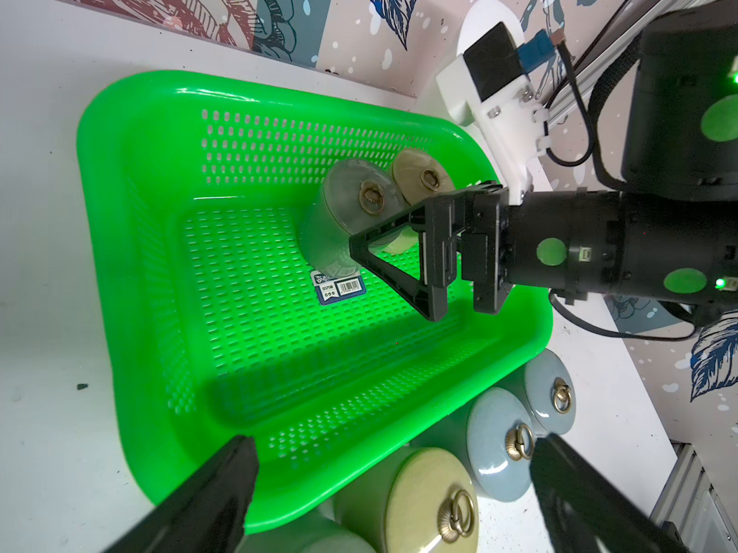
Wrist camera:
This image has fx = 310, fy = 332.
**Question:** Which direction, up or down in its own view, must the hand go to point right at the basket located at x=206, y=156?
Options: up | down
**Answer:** up

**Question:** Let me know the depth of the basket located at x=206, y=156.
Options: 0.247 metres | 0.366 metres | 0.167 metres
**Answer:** 0.247 metres

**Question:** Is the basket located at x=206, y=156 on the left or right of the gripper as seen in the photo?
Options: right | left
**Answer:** left

